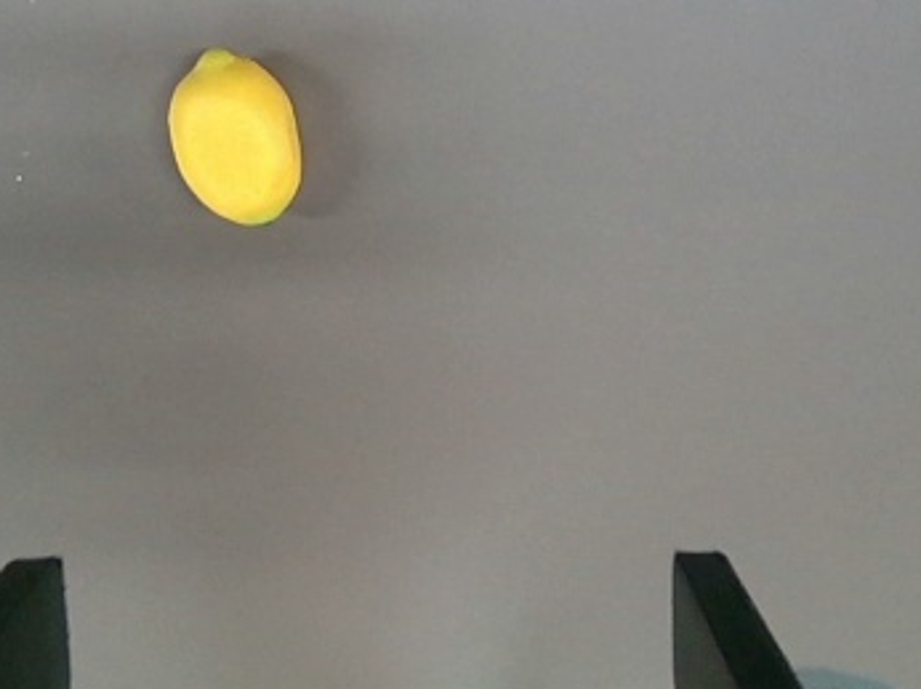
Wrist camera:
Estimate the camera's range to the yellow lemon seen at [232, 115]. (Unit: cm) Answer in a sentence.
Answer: From the lens, the yellow lemon seen at [232, 115] is about 50.4 cm away.
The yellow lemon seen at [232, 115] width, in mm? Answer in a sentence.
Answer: The span of the yellow lemon seen at [232, 115] from edge to edge is 61 mm.
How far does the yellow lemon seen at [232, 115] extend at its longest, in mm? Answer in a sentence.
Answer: The span of the yellow lemon seen at [232, 115] along its longest direction is 88 mm.
